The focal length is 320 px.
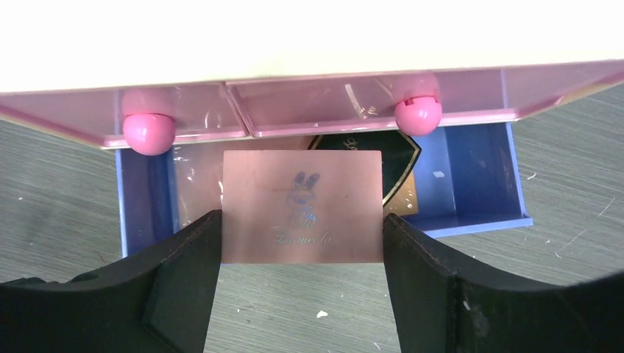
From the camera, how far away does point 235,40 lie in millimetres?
88

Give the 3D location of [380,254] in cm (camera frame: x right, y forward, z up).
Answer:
(3.4, 14.7, -3.4)

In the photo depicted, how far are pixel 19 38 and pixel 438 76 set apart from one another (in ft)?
0.40

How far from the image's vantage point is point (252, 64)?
3.47 inches

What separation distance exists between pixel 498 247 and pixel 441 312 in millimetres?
310

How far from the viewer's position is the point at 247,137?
164 mm

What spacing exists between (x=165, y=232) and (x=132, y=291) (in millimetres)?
155

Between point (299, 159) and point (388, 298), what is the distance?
23.3cm

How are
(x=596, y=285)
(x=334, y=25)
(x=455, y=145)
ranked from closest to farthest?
(x=596, y=285)
(x=334, y=25)
(x=455, y=145)

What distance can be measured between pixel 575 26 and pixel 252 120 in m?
0.12

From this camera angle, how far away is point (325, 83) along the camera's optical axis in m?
0.10

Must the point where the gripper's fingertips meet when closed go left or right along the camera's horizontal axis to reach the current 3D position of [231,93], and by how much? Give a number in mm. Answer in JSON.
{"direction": "left", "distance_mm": 21}

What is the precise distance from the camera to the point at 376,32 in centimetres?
9.2

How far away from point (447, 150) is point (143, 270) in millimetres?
233

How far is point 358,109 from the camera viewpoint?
0.462ft

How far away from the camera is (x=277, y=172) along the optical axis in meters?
0.15

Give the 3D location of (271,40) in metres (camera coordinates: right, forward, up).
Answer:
(-0.010, 0.089, 0.039)

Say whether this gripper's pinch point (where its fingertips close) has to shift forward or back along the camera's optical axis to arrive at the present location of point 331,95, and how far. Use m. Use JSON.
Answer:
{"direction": "back", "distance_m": 0.030}

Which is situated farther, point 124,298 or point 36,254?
point 36,254

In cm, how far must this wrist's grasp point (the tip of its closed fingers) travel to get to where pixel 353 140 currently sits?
8.8

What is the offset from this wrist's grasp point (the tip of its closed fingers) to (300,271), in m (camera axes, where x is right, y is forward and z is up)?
(-0.005, 0.170, -0.073)

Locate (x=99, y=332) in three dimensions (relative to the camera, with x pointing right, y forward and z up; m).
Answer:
(-0.039, 0.059, -0.028)

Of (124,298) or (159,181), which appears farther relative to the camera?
(159,181)

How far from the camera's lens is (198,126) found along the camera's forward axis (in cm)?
14.4

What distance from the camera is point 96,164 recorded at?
31.2cm

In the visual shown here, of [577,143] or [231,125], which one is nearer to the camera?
[231,125]

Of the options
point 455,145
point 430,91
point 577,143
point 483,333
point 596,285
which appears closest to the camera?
point 596,285
